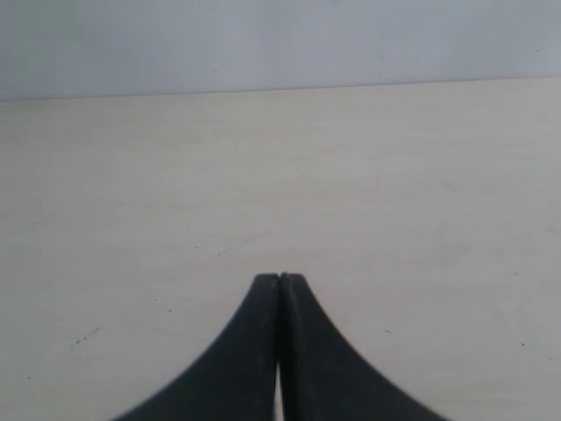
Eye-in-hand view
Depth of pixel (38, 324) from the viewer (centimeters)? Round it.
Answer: 32
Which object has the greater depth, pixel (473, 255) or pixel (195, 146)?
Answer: pixel (195, 146)
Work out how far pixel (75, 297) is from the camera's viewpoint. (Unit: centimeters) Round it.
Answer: 34
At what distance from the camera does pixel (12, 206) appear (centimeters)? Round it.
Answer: 44
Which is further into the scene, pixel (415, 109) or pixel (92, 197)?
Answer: pixel (415, 109)
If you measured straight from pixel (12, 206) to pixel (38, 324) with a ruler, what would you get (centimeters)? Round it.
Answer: 17
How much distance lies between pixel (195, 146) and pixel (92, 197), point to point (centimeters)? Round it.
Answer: 14
